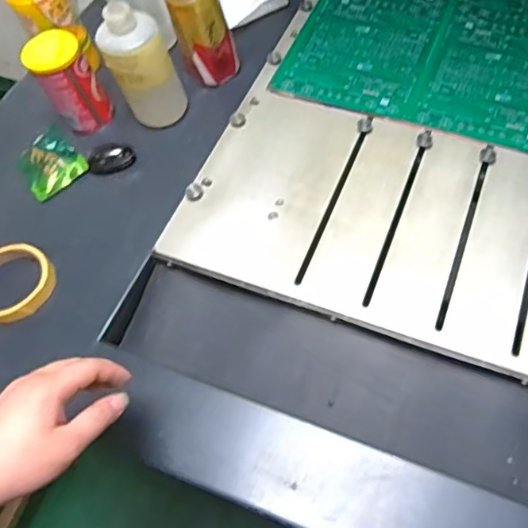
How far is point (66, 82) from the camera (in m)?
0.652
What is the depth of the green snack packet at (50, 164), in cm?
70.0
